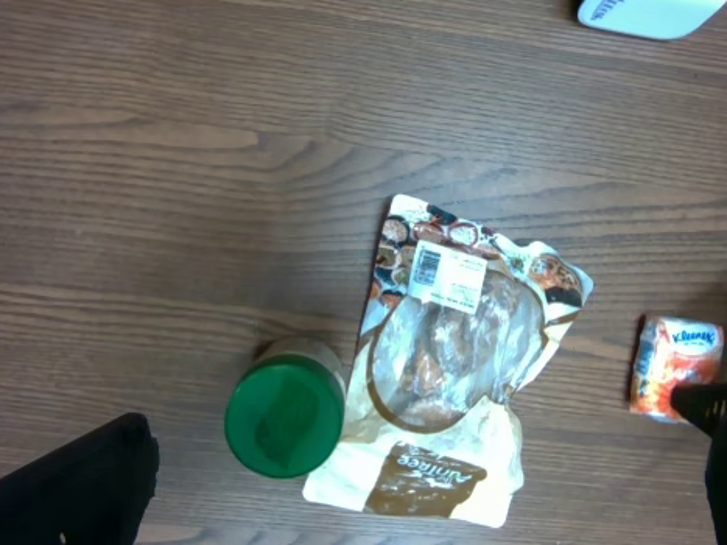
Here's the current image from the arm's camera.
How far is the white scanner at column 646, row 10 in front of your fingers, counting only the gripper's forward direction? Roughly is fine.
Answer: roughly 0.32 meters
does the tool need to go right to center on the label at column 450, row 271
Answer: yes
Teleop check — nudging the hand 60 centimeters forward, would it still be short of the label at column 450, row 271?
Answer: no
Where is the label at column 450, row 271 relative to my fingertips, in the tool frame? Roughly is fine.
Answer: right: 0.03 meters, down: 0.08 meters and forward: 0.23 meters
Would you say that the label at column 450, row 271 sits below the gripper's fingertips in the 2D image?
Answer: no
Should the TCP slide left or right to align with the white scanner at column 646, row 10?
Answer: right
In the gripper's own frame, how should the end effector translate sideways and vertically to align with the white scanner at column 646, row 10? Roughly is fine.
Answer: right: 0.17 meters and up: 0.08 meters
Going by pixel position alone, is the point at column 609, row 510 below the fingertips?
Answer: yes
